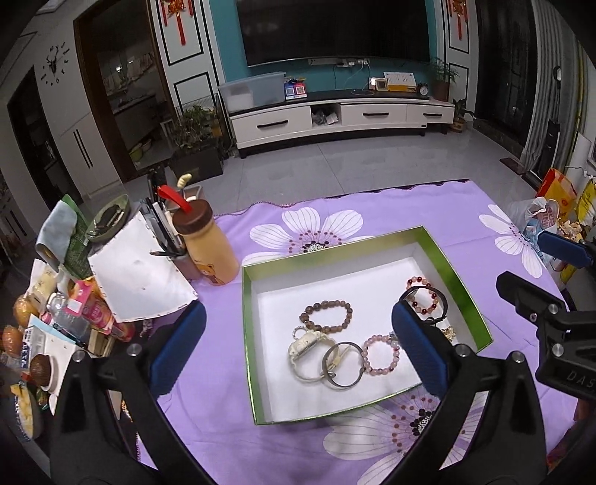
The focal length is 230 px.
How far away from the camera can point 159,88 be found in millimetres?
2590

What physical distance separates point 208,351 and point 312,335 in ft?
0.53

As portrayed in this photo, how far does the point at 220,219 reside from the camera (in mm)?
501

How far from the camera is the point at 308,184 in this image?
1.37 metres

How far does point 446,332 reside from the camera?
246mm

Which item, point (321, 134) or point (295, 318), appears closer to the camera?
point (295, 318)

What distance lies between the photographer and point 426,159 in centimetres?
148.0

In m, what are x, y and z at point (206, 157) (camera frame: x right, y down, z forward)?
(-0.659, -0.570, 1.494)

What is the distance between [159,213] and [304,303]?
284 millimetres

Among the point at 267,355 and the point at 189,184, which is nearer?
the point at 267,355

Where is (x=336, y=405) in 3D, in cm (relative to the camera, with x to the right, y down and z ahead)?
(4.6, 20.4, 21.9)

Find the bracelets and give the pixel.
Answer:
(328,317)

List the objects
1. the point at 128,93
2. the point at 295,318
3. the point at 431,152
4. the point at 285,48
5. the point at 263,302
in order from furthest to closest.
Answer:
the point at 128,93 > the point at 431,152 > the point at 285,48 > the point at 263,302 > the point at 295,318

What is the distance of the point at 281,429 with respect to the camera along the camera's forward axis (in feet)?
0.67

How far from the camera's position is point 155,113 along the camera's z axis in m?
2.73

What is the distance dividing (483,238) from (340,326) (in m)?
0.35

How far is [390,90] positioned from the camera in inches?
64.79

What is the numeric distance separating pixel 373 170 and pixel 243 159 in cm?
100.7
